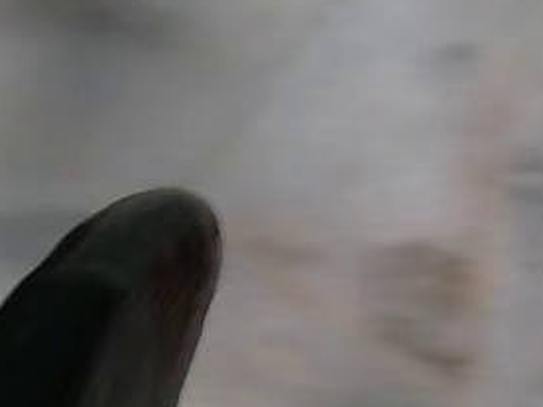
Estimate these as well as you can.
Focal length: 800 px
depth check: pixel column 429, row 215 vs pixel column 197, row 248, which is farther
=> pixel column 429, row 215
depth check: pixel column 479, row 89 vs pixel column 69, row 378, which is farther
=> pixel column 479, row 89
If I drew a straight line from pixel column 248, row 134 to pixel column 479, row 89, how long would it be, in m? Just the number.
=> 0.190
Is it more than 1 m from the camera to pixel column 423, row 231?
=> no
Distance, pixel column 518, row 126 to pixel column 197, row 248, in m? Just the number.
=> 0.558
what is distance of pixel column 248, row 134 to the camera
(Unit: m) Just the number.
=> 0.668
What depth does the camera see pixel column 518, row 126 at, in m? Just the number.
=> 0.612
